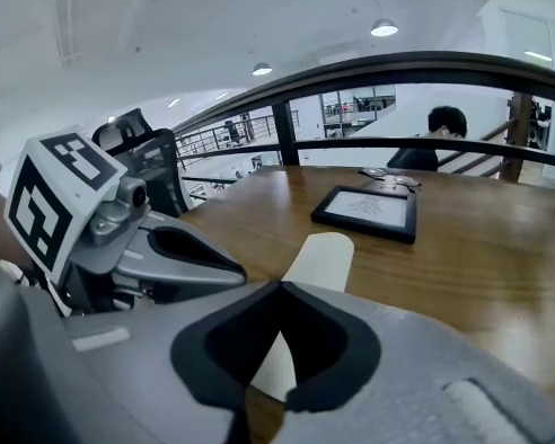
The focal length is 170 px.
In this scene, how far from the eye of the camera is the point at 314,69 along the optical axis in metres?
0.371

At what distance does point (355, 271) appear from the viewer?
179 mm

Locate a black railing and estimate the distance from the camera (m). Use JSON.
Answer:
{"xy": [395, 69], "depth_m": 0.262}

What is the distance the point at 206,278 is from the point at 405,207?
275mm

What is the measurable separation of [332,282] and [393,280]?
0.214ft

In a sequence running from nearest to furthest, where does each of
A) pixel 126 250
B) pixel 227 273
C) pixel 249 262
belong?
pixel 126 250, pixel 227 273, pixel 249 262

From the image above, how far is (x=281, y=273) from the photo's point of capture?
0.203m

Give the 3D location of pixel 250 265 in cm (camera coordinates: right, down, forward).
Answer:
(-3.5, 5.7, 22.3)

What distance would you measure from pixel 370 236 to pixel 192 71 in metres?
4.975

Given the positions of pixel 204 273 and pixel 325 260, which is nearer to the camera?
pixel 204 273

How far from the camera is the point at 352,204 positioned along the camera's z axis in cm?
26.6

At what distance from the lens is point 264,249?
24.2cm

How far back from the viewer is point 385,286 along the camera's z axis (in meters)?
0.153

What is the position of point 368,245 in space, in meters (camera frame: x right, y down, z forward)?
(0.116, 0.032, 0.203)

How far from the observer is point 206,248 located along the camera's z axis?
0.493 feet

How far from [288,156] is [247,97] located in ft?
0.918

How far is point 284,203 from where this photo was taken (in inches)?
13.33

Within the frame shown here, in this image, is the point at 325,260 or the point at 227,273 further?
the point at 325,260
